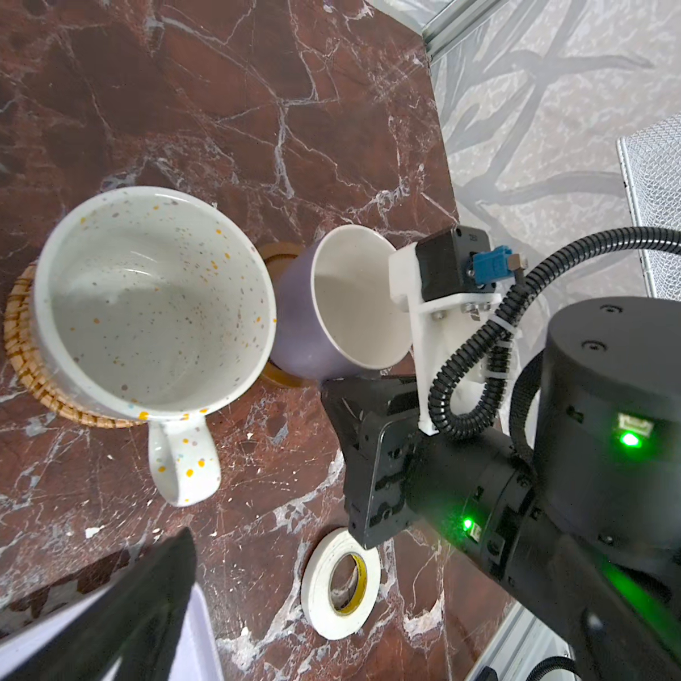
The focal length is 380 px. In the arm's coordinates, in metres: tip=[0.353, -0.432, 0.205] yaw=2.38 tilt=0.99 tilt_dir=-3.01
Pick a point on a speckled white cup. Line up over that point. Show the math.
Speckled white cup: at (155, 302)
Where the gripper would land: (143, 492)
Offset right in the picture ~ -0.011 m (as if seen from straight overhead; perspective puts the point's pixel right of the landing spot)
Offset up in the picture ~ 0.103 m
Picture right, in the arm's axes = (cos(yaw), sin(yaw)) = (cos(2.38), sin(2.38)) = (-0.724, 0.690)
Picture up, in the arm's axes = (-sin(yaw), cos(yaw)) = (-0.690, -0.724)
Move = offset right * picture right + offset up * picture up = -0.011 * (-0.724, 0.690) + 0.103 * (-0.690, -0.724) = (-0.063, -0.082) m
Target = tip + move = (0.353, -0.432) + (-0.063, -0.082) = (0.290, -0.514) m
Length of the move = sqrt((-0.063)**2 + (-0.082)**2) = 0.103 m
Already lined up (within 0.02 m)? 0.103 >= 0.02, so no
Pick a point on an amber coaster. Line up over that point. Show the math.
Amber coaster: at (280, 253)
Where the gripper would land: (143, 492)
Offset right in the picture ~ 0.072 m
Offset up in the picture ~ 0.161 m
Picture right, in the arm's axes = (cos(yaw), sin(yaw)) = (cos(2.38), sin(2.38)) = (-0.724, 0.690)
Picture up, in the arm's axes = (-sin(yaw), cos(yaw)) = (-0.690, -0.724)
Move = offset right * picture right + offset up * picture up = 0.072 * (-0.724, 0.690) + 0.161 * (-0.690, -0.724) = (-0.163, -0.067) m
Target = tip + move = (0.353, -0.432) + (-0.163, -0.067) = (0.190, -0.499) m
Length of the move = sqrt((-0.163)**2 + (-0.067)**2) = 0.176 m
Already lined up (within 0.02 m)? 0.176 >= 0.02, so no
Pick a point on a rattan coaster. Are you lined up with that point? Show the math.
Rattan coaster: at (21, 353)
Where the gripper would land: (143, 492)
Offset right in the picture ~ -0.065 m
Offset up in the picture ~ 0.068 m
Picture right, in the arm's axes = (cos(yaw), sin(yaw)) = (cos(2.38), sin(2.38)) = (-0.724, 0.690)
Picture up, in the arm's axes = (-sin(yaw), cos(yaw)) = (-0.690, -0.724)
Move = offset right * picture right + offset up * picture up = -0.065 * (-0.724, 0.690) + 0.068 * (-0.690, -0.724) = (0.000, -0.094) m
Target = tip + move = (0.353, -0.432) + (0.000, -0.094) = (0.353, -0.526) m
Length of the move = sqrt(0.000**2 + (-0.094)**2) = 0.094 m
Lined up (within 0.02 m)? 0.094 >= 0.02, so no
